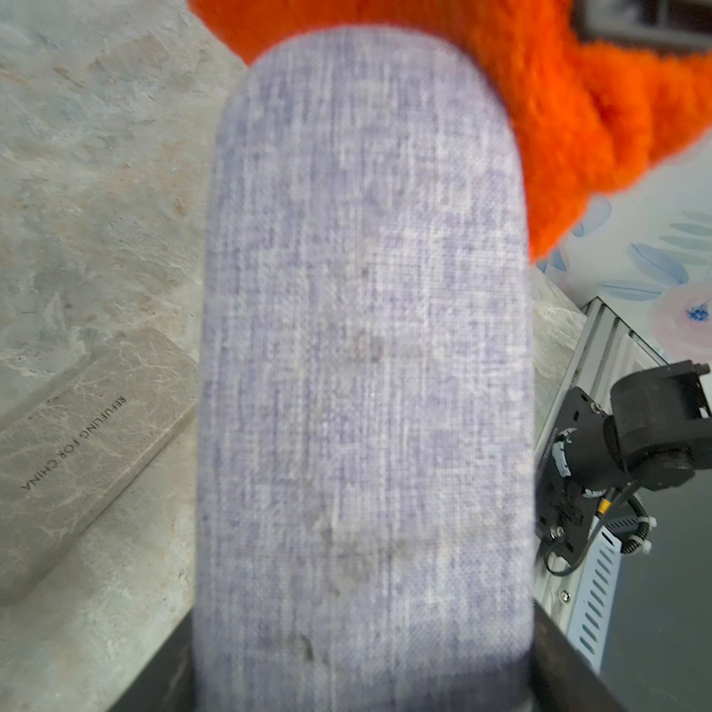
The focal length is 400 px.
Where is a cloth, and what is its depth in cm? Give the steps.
Pixel: (368, 540)
Endpoints: (201, 366), (531, 375)
Span in the image = sqrt((531 - 201)**2 + (375 - 366)**2) = 330 px
Physical span ~ 5.7 cm
Distance from the camera = focal length * physical span / span in the image = 400 * 5.7 / 330 = 6.9 cm
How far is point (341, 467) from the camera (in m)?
0.06
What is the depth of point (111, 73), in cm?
41.9
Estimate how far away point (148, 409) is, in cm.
26.4
